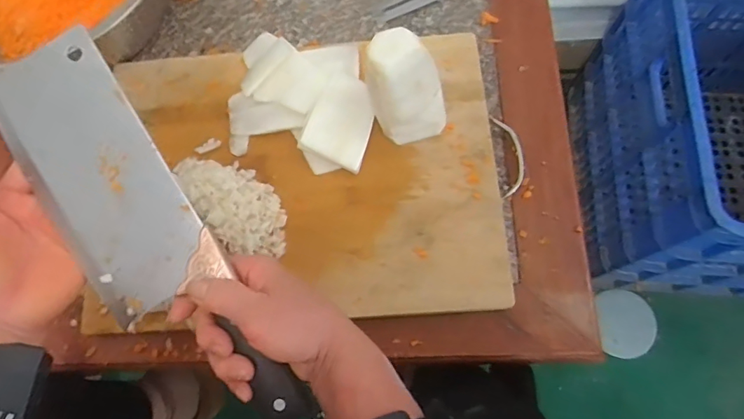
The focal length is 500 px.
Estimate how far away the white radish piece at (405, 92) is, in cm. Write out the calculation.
Endpoints: (388, 29), (421, 140)
Actual size ≈ 9.8 cm
Size in the image = √((421 − 388)² + (140 − 29)²) = 116 px
Distance = focal length × actual size ÷ size in the image = 500 × 9.8 ÷ 116 = 42.2 cm
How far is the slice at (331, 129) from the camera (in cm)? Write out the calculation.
Endpoints: (359, 79), (325, 159)
Actual size ≈ 7.9 cm
Size in the image = √((359 − 325)² + (159 − 79)²) = 87 px
Distance = focal length × actual size ÷ size in the image = 500 × 7.9 ÷ 87 = 45.4 cm
